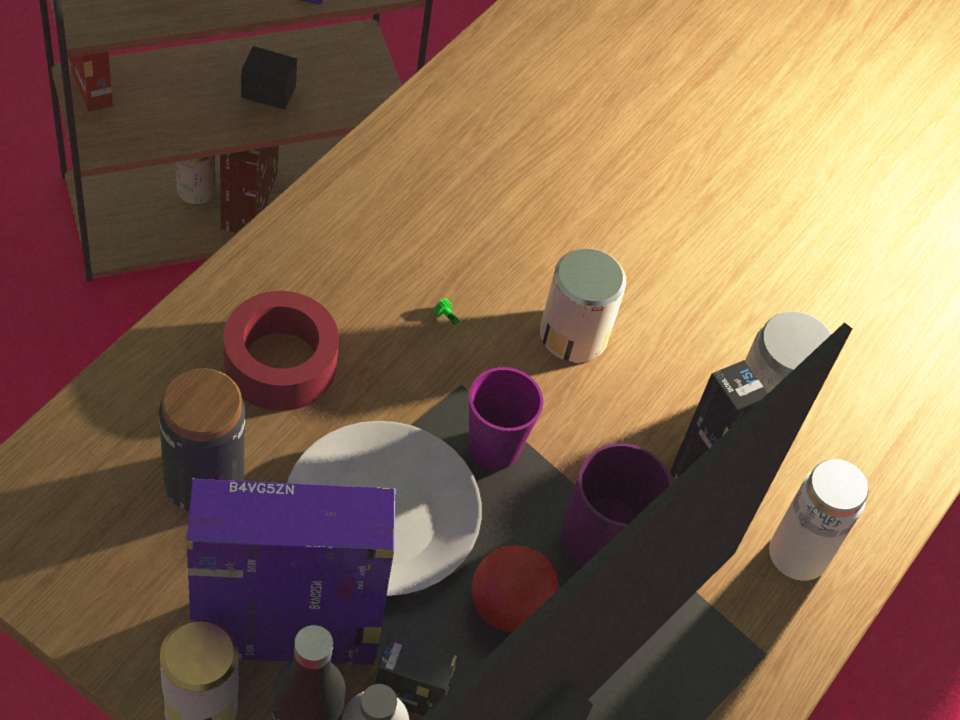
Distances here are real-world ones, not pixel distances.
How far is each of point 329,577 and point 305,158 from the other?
1.726m

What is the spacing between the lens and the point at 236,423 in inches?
61.81

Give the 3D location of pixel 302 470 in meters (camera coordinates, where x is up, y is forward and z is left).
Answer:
(-0.108, 1.684, 0.174)

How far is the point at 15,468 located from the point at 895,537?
879mm

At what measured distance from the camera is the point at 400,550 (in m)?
1.668

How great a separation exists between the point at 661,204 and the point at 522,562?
0.539m

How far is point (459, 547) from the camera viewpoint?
1.660 meters

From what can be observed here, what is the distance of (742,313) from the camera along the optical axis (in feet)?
6.183

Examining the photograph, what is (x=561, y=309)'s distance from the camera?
175.6 centimetres

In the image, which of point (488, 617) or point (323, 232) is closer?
point (488, 617)

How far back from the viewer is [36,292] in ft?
9.421

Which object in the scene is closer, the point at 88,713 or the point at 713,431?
the point at 713,431

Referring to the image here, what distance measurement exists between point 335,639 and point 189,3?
1.275m

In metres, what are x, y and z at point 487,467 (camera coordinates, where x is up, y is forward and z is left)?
(-0.108, 1.732, -0.008)

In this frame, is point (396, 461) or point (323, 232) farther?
point (323, 232)

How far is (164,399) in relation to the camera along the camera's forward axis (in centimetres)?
156.1

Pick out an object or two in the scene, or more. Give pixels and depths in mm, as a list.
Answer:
- can (199, 672): 1451 mm
- bottle (309, 680): 1384 mm

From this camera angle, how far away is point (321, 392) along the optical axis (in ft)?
5.753
